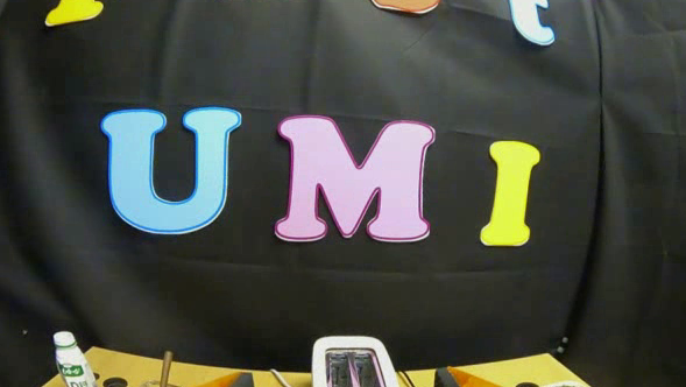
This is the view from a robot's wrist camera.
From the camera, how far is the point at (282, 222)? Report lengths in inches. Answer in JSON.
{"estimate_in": 33.5}
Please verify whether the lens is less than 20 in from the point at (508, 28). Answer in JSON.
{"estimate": false}
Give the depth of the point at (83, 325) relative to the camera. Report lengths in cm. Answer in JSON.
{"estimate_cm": 74.7}
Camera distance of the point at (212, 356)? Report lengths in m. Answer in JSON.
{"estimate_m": 0.843}
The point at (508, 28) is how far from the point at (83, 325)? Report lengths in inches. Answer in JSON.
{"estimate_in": 58.1}
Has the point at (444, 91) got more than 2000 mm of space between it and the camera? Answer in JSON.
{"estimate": false}
